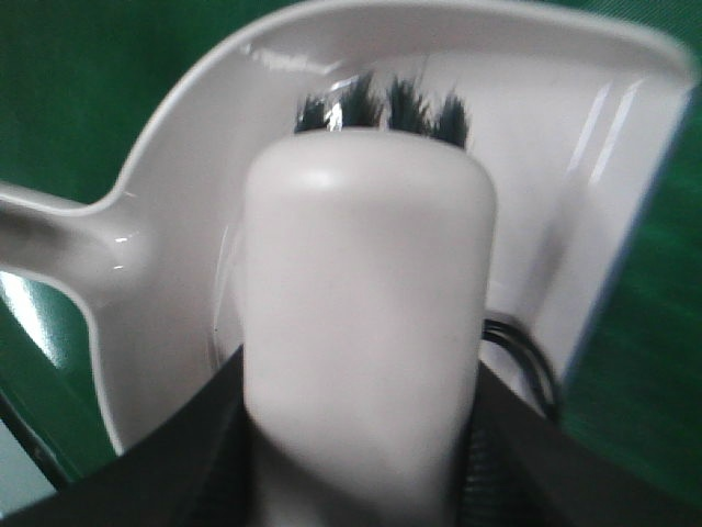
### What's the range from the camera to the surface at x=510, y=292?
22.6 cm

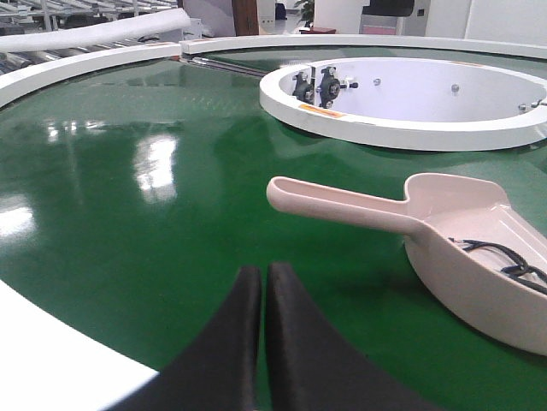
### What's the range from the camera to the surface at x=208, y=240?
41.6 cm

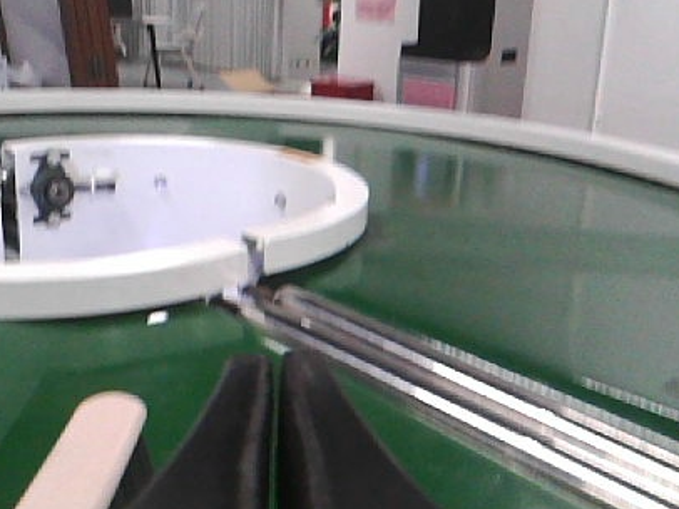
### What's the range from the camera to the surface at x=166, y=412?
53.1 cm

